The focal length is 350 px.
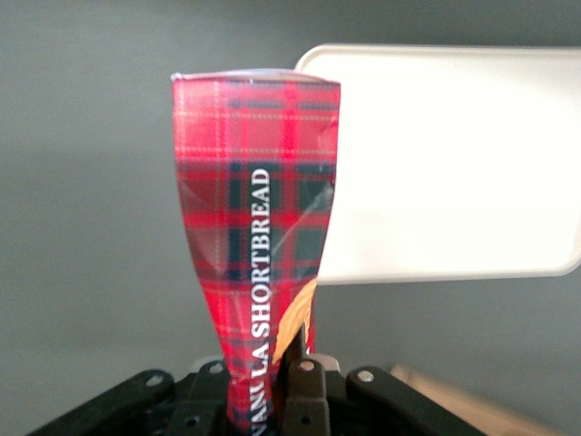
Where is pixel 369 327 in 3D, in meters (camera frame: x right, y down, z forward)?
(0.100, 0.138, 0.464)

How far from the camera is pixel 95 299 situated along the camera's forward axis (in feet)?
1.38

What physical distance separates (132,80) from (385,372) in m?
0.38

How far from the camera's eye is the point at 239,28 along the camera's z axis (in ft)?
1.18

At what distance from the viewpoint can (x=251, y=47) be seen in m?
0.37

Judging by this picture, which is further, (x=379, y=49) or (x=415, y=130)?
(x=415, y=130)

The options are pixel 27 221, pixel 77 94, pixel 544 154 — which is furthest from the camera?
pixel 544 154

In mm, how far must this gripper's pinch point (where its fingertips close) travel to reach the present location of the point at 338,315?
308

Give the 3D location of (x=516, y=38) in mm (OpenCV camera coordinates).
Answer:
(248, -204, 388)

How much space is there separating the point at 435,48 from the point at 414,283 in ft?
0.91

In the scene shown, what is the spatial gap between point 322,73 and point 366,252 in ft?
0.70

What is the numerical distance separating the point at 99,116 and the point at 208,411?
0.37m

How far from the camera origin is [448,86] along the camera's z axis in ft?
1.29

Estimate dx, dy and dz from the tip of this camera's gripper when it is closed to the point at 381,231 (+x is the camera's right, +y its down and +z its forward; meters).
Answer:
(0.121, -0.042, 0.267)

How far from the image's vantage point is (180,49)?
1.184 feet

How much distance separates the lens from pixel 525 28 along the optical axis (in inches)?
15.19

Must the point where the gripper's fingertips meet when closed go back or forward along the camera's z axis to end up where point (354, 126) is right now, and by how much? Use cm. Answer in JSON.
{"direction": "forward", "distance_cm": 23.3}

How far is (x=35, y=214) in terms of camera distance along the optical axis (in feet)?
1.27

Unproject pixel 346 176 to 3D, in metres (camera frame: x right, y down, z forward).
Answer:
(0.062, -0.054, 0.410)

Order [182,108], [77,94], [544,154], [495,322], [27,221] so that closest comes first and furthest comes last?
[182,108] < [77,94] < [27,221] < [544,154] < [495,322]

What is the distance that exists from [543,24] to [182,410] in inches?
19.73

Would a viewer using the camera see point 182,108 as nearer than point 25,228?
Yes

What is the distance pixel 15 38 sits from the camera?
0.35 metres

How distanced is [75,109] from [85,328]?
0.26m

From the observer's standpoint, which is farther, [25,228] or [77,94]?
[25,228]

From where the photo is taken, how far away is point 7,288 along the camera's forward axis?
40.6 cm

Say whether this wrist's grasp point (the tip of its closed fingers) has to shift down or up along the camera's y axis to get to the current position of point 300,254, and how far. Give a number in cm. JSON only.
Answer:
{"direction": "up", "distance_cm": 4.4}
